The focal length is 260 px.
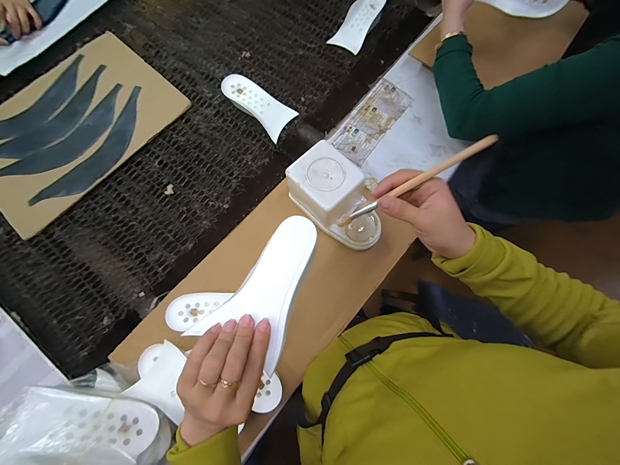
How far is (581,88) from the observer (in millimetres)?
404

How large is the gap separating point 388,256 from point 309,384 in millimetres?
267

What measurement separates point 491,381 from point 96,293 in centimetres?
68.1

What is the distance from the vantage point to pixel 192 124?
25.76 inches

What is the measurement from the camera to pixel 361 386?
308 mm

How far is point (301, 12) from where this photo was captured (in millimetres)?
750

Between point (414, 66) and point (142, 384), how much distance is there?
835 millimetres

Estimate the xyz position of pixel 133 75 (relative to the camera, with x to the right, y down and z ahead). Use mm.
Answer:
(-446, -395, 668)

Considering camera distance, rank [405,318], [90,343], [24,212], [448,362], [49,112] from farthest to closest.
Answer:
[49,112]
[24,212]
[90,343]
[405,318]
[448,362]

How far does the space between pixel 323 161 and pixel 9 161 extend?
2.417ft

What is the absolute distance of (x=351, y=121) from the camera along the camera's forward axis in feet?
1.99

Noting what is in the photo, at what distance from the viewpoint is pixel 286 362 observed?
0.47 meters

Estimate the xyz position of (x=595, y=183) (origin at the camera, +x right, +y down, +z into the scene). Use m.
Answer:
(0.555, -0.094, 0.514)

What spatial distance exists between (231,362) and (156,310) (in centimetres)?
35.4

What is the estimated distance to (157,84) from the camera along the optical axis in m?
0.66

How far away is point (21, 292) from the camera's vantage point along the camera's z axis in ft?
1.86

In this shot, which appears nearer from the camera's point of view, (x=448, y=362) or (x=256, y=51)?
(x=448, y=362)

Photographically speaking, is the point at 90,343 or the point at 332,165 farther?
the point at 90,343

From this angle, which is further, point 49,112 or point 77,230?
point 49,112

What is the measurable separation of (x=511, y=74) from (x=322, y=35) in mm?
501

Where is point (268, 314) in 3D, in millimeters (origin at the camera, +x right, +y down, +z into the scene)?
(-42, 85, 272)

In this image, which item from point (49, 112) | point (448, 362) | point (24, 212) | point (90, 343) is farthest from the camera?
point (49, 112)

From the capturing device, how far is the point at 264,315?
0.27 m
